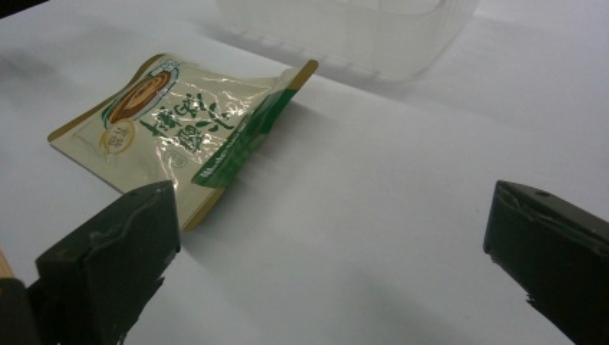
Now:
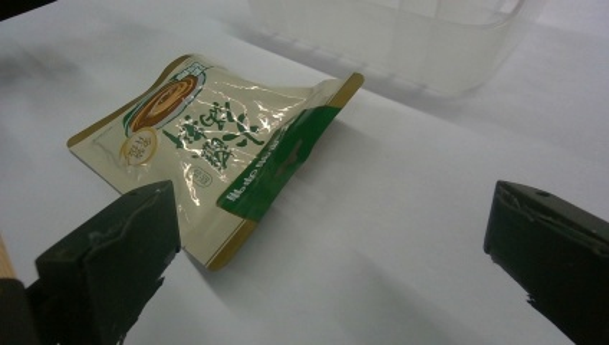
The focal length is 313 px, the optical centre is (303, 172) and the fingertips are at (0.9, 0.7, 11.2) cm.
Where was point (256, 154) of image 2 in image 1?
[226, 137]
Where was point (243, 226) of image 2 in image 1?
[214, 193]
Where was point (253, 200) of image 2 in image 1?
[222, 174]
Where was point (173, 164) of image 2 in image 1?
[150, 150]
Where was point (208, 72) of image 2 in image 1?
[181, 68]
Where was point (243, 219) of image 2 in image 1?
[214, 188]
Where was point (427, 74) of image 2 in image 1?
[378, 61]
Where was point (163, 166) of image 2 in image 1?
[141, 152]
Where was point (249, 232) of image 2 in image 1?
[218, 197]
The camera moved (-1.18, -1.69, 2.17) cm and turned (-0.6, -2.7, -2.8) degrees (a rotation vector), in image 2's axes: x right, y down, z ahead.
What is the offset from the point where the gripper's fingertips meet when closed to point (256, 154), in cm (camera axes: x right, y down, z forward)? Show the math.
Same point in image 1: (226, 137)
Lens distortion: small
Without the rotation = (226, 137) rotated by (0.6, 2.7, 2.8) degrees = (243, 131)
Disparity in y = 131 − 154 = -23 px
Pixels from centre = 131 − 172 = -41 px
Depth = (focal length × move down − pixels from centre × move ahead) ÷ disparity = (313 × (-1.69) − (-41) × 2.17) ÷ (-23) = (-528.97 − (-88.97)) ÷ (-23) = -440 ÷ (-23) = 19.1 cm
Right of the camera = (x − centre x) × depth ÷ focal length = (256 − 303) × 19.1 ÷ 313 = -2.9 cm
Down from the camera = (y − centre y) × depth ÷ focal length = (154 − 172) × 19.1 ÷ 313 = -1.1 cm
Offset = (right, down, depth) − fingertips = (-2.9, -1.1, 19.1) − (0.9, 0.7, 11.2) = (-3.8, -1.8, 7.9) cm
Would the fingertips close on that exact spot? no
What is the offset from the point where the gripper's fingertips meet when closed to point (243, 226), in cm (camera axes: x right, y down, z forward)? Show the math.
Same point in image 1: (214, 193)
Lens distortion: small
Without the rotation = (214, 193) rotated by (0.6, 2.7, 2.8) degrees = (229, 186)
Disparity in y = 186 − 226 = -40 px
Pixels from centre = 186 − 172 = 14 px
Depth = (focal length × move down − pixels from centre × move ahead) ÷ disparity = (313 × (-1.69) − 14 × 2.17) ÷ (-40) = (-528.97 − 30.38) ÷ (-40) = -559.35 ÷ (-40) = 14.0 cm
Right of the camera = (x − centre x) × depth ÷ focal length = (243 − 303) × 14.0 ÷ 313 = -2.7 cm
Down from the camera = (y − centre y) × depth ÷ focal length = (226 − 172) × 14.0 ÷ 313 = 2.4 cm
Offset = (right, down, depth) − fingertips = (-2.7, 2.4, 14.0) − (0.9, 0.7, 11.2) = (-3.6, 1.7, 2.8) cm
Would the fingertips close on that exact spot? no
